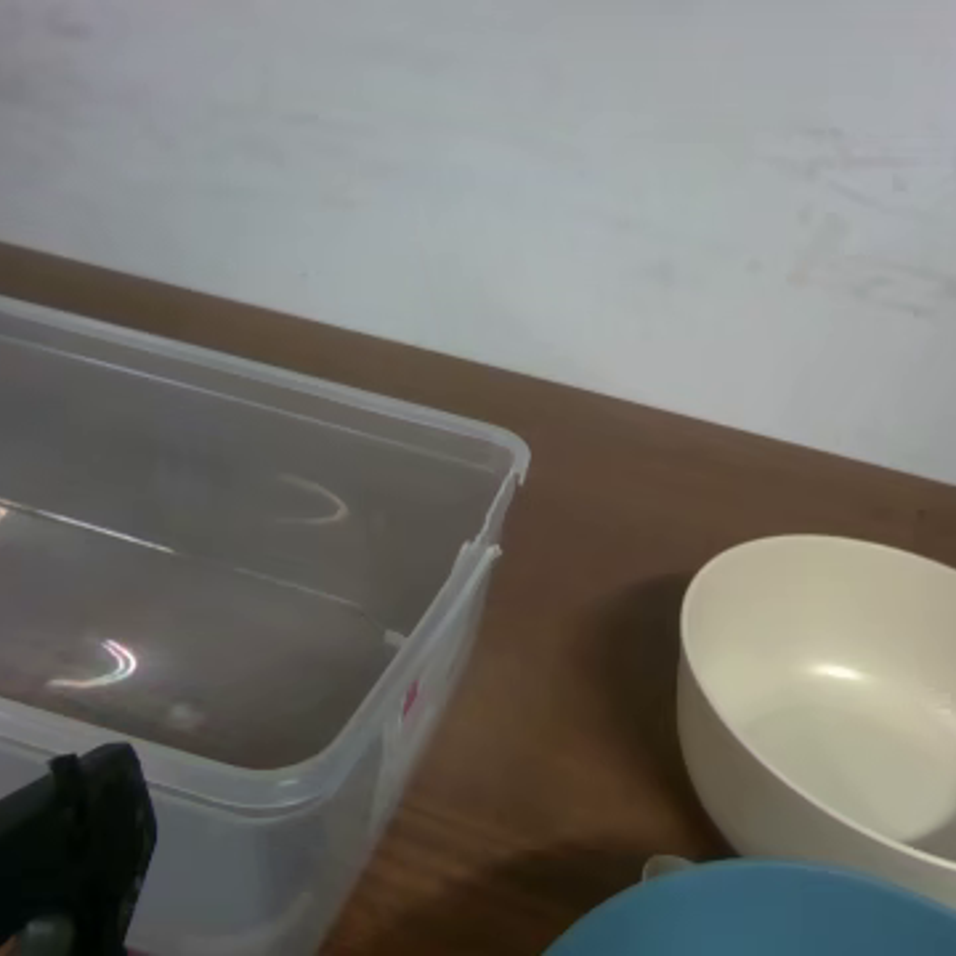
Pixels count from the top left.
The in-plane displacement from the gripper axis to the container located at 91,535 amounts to 219 millimetres left and 117 millimetres down.
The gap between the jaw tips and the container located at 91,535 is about 369 millimetres.
